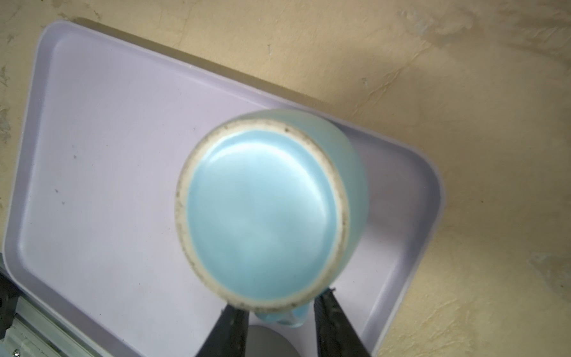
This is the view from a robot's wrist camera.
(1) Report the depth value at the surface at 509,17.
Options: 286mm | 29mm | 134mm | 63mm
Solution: 134mm
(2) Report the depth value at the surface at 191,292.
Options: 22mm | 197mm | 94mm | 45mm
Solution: 197mm
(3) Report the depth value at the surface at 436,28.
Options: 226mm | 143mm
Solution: 143mm
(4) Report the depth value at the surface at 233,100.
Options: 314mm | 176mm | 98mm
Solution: 176mm
